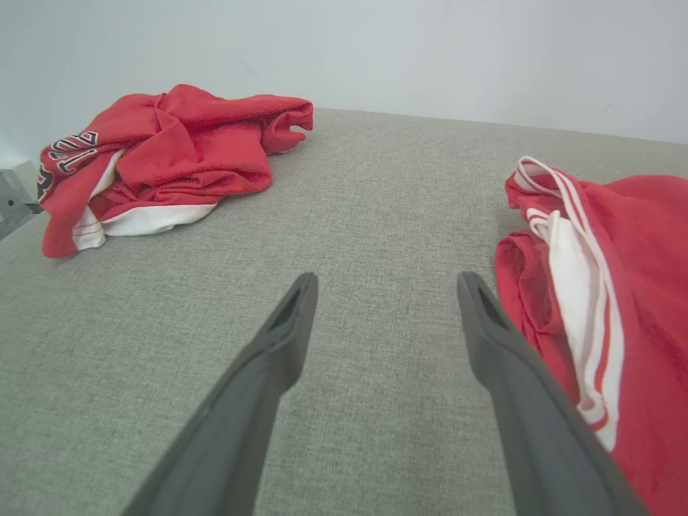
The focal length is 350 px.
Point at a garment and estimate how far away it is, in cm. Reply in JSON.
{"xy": [168, 153], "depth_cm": 23.4}
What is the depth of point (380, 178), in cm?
28.1
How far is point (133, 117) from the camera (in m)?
0.243
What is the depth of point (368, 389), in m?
0.162
